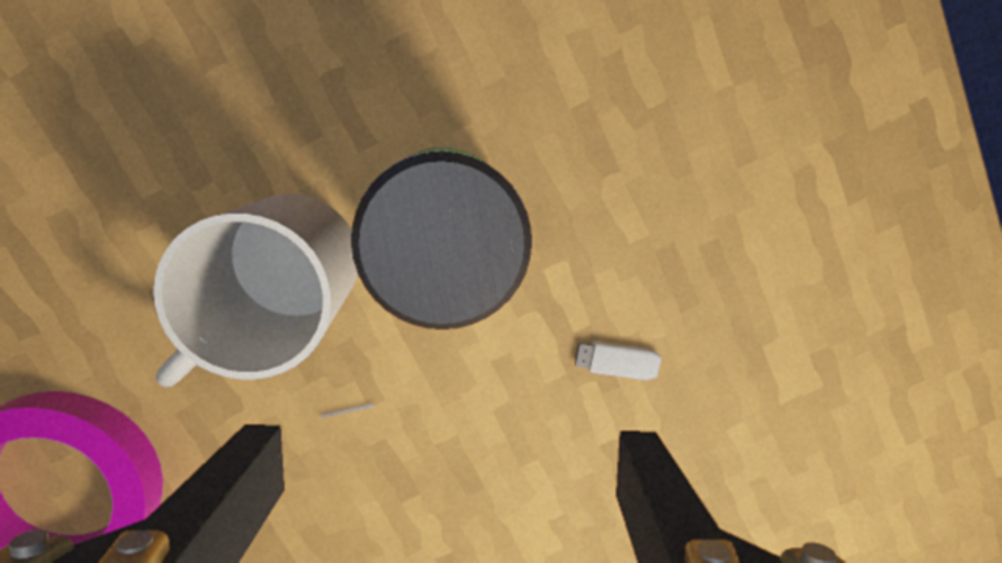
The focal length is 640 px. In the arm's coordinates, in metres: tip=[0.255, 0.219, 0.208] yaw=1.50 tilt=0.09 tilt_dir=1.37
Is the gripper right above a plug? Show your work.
Plug: pixel (619, 360)
Where the gripper would land: (448, 306)
Error right in the picture ~ 0.103 m
Error up in the picture ~ -0.061 m
Picture right, in the arm's axes = (cos(yaw), sin(yaw)) = (cos(1.50), sin(1.50)) = (0.071, 0.997)
Picture up, in the arm's axes = (-sin(yaw), cos(yaw)) = (-0.997, 0.071)
Move = error right * picture right + error up * picture up = 0.103 * (0.071, 0.997) + (-0.061) * (-0.997, 0.071) = (0.068, 0.098) m
New position = tip + move = (0.255, 0.219) + (0.068, 0.098) = (0.323, 0.317) m
Distance to move = sqrt(0.068**2 + 0.098**2) = 0.119 m
Lined up (within 0.02 m)? 0.119 >= 0.02, so no
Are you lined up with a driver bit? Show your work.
Driver bit: pixel (346, 410)
Where the gripper would land: (448, 306)
Error right in the picture ~ -0.060 m
Error up in the picture ~ -0.093 m
Picture right, in the arm's axes = (cos(yaw), sin(yaw)) = (cos(1.50), sin(1.50)) = (0.071, 0.997)
Picture up, in the arm's axes = (-sin(yaw), cos(yaw)) = (-0.997, 0.071)
Move = error right * picture right + error up * picture up = -0.060 * (0.071, 0.997) + (-0.093) * (-0.997, 0.071) = (0.088, -0.066) m
New position = tip + move = (0.255, 0.219) + (0.088, -0.066) = (0.343, 0.153) m
Distance to move = sqrt(0.088**2 + (-0.066)**2) = 0.110 m
Lined up (within 0.02 m)? 0.110 >= 0.02, so no
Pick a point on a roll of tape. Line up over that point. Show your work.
Roll of tape: pixel (96, 440)
Where the gripper would land: (448, 306)
Error right in the picture ~ -0.192 m
Error up in the picture ~ -0.099 m
Picture right, in the arm's axes = (cos(yaw), sin(yaw)) = (cos(1.50), sin(1.50)) = (0.071, 0.997)
Picture up, in the arm's axes = (-sin(yaw), cos(yaw)) = (-0.997, 0.071)
Move = error right * picture right + error up * picture up = -0.192 * (0.071, 0.997) + (-0.099) * (-0.997, 0.071) = (0.085, -0.198) m
New position = tip + move = (0.255, 0.219) + (0.085, -0.198) = (0.340, 0.021) m
Distance to move = sqrt(0.085**2 + (-0.198)**2) = 0.215 m
Lined up already (within 0.02 m)? 0.215 >= 0.02, so no
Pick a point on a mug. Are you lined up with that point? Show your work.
Mug: pixel (252, 286)
Where the gripper would land: (448, 306)
Error right in the picture ~ -0.109 m
Error up in the picture ~ -0.017 m, after correcting for the viewing angle (in raw pixels, the point is above the landing spot)
Picture right, in the arm's axes = (cos(yaw), sin(yaw)) = (cos(1.50), sin(1.50)) = (0.071, 0.997)
Picture up, in the arm's axes = (-sin(yaw), cos(yaw)) = (-0.997, 0.071)
Move = error right * picture right + error up * picture up = -0.109 * (0.071, 0.997) + (-0.017) * (-0.997, 0.071) = (0.009, -0.110) m
New position = tip + move = (0.255, 0.219) + (0.009, -0.110) = (0.264, 0.109) m
Distance to move = sqrt(0.009**2 + (-0.110)**2) = 0.110 m
Lined up (within 0.02 m)? 0.110 >= 0.02, so no
